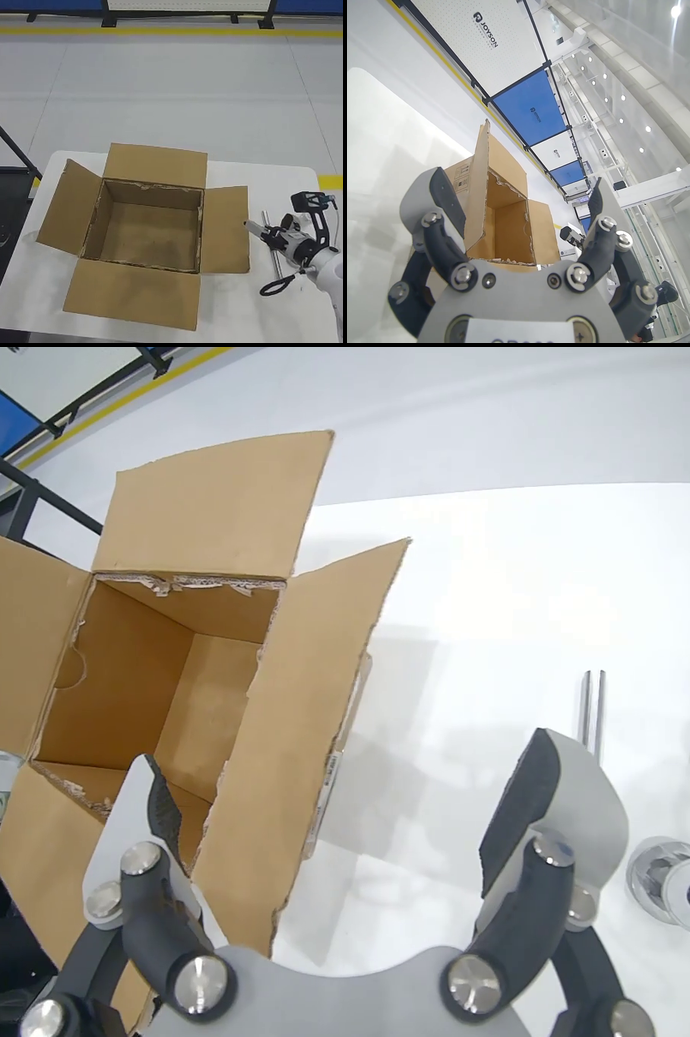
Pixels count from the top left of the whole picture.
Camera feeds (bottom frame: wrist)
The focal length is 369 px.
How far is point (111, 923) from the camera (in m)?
0.076
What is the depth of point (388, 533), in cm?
43.7
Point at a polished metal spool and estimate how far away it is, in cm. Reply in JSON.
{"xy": [689, 894], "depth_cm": 21.3}
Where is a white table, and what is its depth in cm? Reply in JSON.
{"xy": [564, 567], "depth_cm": 34.0}
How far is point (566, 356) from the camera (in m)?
1.050
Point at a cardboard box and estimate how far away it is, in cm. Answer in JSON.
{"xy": [214, 507], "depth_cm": 31.8}
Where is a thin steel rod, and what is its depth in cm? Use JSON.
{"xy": [593, 713], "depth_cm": 30.6}
